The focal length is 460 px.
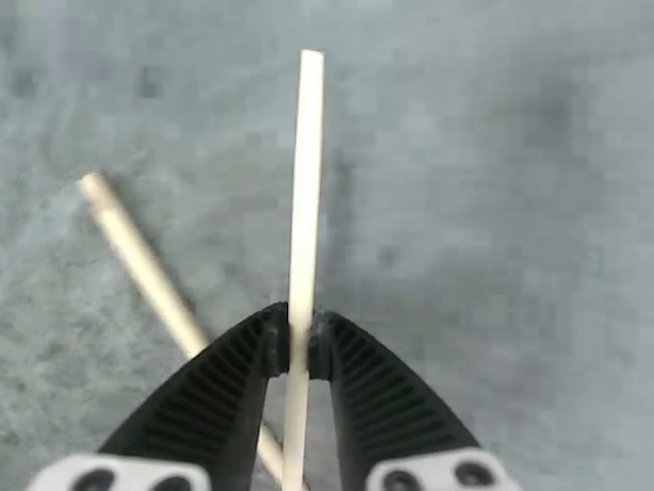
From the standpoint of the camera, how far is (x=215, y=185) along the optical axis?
11.8cm

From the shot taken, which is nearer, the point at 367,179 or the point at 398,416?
the point at 398,416

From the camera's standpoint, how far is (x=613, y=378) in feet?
0.559

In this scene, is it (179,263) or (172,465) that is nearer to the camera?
(172,465)

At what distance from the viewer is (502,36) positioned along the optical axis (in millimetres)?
119

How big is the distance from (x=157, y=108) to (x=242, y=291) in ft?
0.171

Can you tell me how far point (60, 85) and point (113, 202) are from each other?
0.028 meters

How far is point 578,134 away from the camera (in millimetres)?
133

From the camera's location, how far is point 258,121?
11.4 centimetres

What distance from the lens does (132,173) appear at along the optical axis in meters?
0.113

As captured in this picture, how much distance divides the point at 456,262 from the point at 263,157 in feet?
0.219

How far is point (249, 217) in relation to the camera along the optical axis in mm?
123

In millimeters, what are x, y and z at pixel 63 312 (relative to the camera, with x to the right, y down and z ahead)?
(-72, 17, 123)

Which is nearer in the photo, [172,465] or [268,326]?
[172,465]

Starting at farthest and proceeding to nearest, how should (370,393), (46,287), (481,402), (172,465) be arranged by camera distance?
(481,402) → (46,287) → (370,393) → (172,465)

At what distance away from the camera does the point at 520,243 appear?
0.144 m

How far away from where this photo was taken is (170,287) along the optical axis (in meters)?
0.124

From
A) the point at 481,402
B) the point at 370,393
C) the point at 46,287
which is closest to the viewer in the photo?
the point at 370,393

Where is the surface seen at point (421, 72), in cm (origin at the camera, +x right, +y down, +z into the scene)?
(2.2, -4.4, 11.8)

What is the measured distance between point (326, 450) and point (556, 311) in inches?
3.55

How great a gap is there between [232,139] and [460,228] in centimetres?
7.0

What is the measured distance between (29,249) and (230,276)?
5.0cm

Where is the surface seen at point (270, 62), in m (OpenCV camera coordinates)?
(-0.015, -0.044, 0.110)
